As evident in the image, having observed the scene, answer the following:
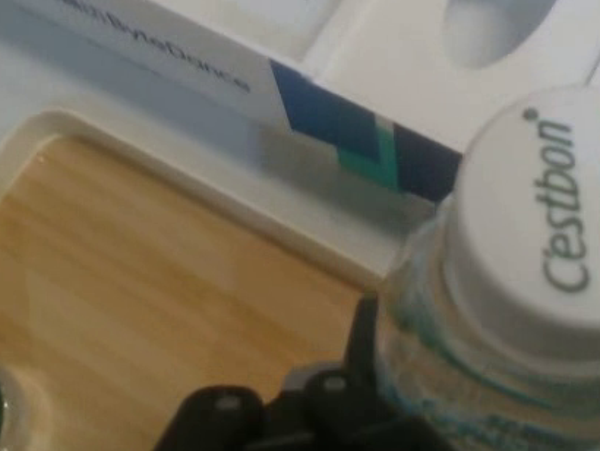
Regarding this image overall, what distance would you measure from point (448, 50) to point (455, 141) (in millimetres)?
95

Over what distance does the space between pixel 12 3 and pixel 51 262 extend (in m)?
0.147

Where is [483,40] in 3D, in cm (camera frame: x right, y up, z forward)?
(8.6, 8.7, 40.8)

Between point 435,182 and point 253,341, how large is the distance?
0.104 m

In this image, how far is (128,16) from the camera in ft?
1.277

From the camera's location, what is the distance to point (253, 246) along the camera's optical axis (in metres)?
0.399

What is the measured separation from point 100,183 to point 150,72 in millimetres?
64

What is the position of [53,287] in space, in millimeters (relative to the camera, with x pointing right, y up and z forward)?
(-109, -27, 402)

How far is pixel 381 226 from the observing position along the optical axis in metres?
0.400

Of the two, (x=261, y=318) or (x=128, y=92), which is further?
(x=128, y=92)

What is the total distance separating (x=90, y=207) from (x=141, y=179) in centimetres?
2.6

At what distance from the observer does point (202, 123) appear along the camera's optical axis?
427 mm

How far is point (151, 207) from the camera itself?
0.410 metres

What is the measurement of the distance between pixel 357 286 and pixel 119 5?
15.9cm

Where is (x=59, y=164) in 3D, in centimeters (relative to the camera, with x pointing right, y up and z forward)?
(-11.2, 2.9, 42.1)

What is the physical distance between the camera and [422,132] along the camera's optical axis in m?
0.330

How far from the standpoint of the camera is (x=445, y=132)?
0.329 metres

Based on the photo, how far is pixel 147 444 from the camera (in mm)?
374

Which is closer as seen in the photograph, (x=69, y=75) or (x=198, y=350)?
(x=198, y=350)

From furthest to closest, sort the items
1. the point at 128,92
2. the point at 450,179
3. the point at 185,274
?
the point at 128,92 → the point at 185,274 → the point at 450,179

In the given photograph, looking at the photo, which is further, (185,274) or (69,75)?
(69,75)

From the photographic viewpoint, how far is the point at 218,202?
0.403 metres

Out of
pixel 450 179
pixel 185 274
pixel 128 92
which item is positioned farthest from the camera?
pixel 128 92
